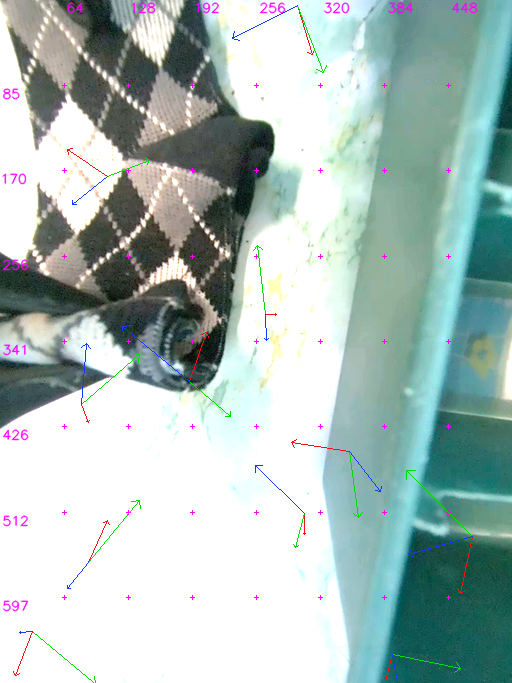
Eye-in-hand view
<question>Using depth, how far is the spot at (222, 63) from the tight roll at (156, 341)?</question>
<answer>approximately 12.4 centimetres</answer>
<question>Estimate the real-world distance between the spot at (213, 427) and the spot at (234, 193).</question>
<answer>approximately 9.9 centimetres</answer>
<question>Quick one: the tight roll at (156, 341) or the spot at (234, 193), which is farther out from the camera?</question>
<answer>the spot at (234, 193)</answer>
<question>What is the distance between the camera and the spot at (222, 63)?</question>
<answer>approximately 11.8 centimetres</answer>
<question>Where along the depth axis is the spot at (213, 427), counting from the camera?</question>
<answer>approximately 13.4 centimetres</answer>
